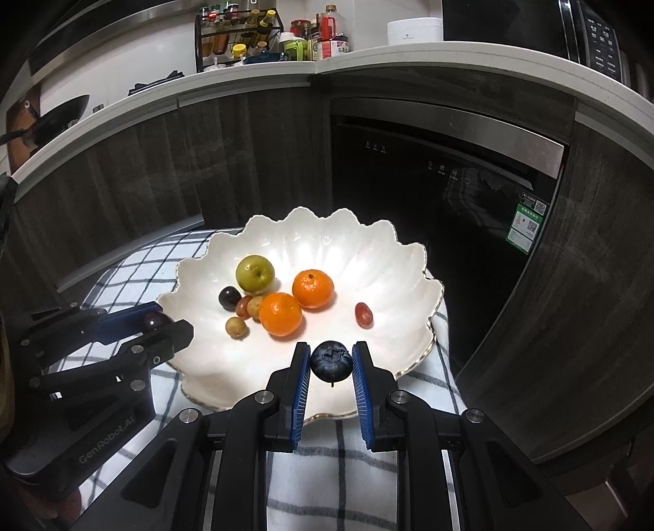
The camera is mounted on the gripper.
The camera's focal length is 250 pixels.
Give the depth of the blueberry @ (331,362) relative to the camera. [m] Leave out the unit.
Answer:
0.114
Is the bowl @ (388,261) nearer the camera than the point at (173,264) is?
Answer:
yes
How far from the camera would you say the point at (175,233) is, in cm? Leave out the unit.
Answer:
61.4
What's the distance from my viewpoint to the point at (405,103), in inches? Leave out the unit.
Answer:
14.8
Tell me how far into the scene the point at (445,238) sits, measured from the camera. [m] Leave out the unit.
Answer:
0.446
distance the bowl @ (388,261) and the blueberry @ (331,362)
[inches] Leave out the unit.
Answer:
7.8
